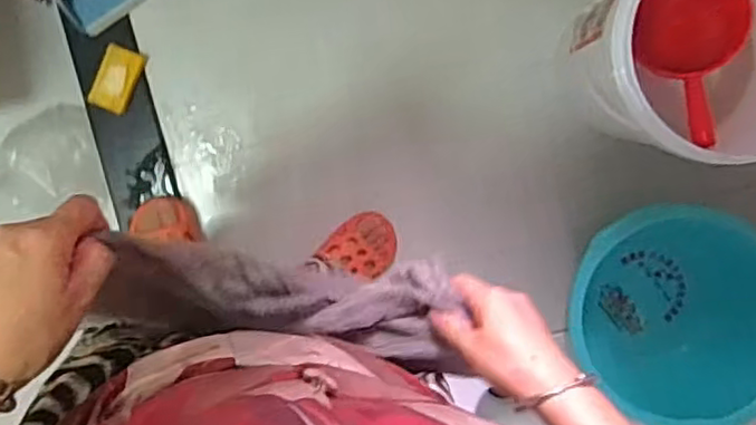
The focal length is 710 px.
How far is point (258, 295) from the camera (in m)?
0.499
